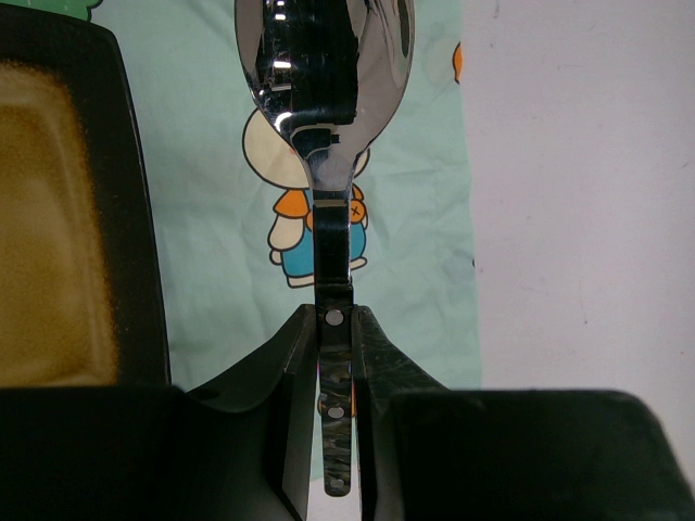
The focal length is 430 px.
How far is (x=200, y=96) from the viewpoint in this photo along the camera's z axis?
21.3 centimetres

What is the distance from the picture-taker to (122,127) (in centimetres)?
18.8

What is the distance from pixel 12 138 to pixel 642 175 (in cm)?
43.3

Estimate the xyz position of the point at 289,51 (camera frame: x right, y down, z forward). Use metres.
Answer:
(-0.013, -0.047, 0.092)

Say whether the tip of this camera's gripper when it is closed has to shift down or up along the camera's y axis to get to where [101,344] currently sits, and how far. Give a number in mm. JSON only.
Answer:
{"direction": "down", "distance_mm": 22}

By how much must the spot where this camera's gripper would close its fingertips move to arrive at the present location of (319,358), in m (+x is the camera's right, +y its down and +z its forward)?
(-0.004, 0.014, -0.010)

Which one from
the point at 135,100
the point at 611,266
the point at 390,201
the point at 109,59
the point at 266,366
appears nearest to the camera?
the point at 266,366

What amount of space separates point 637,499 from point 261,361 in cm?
7.5

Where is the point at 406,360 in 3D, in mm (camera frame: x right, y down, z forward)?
(12, 21, 94)

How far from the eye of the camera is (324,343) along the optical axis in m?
0.136

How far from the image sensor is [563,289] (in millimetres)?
339

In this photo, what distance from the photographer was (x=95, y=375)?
205 mm

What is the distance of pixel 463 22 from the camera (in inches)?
10.56

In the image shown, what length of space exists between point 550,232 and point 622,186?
0.088 m

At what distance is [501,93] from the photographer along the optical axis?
0.944ft

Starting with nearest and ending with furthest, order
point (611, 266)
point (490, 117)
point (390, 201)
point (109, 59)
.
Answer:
point (109, 59)
point (390, 201)
point (490, 117)
point (611, 266)

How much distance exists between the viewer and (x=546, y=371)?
13.63 inches

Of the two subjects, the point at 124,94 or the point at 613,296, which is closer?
the point at 124,94

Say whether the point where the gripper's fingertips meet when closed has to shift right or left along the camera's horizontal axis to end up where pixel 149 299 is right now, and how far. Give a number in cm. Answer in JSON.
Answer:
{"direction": "left", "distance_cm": 9.0}

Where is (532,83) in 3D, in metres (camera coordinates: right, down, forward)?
(0.129, -0.130, 0.298)

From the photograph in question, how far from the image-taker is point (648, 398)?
0.408 meters

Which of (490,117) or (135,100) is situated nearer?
(135,100)

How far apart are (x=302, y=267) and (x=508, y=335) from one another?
0.575ft

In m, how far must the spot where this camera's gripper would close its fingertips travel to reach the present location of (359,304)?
0.118

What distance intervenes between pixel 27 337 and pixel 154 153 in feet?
0.344

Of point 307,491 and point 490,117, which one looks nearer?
point 307,491

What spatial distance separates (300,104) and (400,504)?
3.39 inches
